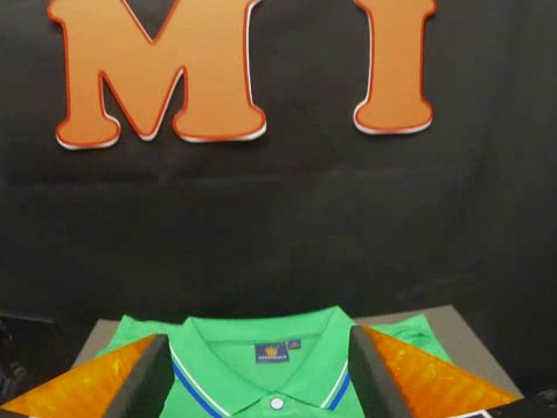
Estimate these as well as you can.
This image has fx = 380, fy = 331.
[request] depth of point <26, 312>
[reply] 72.5 centimetres
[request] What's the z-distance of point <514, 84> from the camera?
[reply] 66.0 centimetres
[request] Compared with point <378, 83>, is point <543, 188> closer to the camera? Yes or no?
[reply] no
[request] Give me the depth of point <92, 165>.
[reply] 62.0 centimetres
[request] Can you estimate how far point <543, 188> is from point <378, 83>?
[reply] 55.2 centimetres
